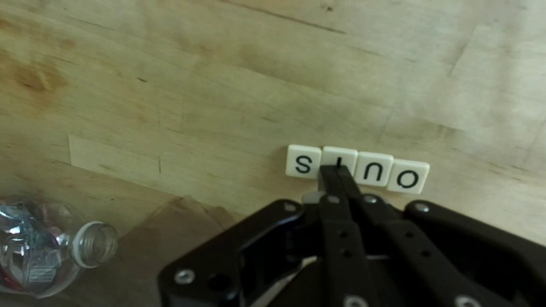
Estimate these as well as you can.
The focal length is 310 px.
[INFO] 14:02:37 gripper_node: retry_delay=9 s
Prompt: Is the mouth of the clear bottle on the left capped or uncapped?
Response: uncapped

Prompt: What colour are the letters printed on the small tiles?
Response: The letters on the tiles are black.

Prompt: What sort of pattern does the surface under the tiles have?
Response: wood grain

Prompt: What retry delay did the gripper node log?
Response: 9 s

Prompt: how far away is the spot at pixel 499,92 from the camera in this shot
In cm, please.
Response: 14.4

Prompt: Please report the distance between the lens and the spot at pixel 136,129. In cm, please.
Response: 18.3

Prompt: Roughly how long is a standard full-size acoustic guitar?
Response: about 1 metre

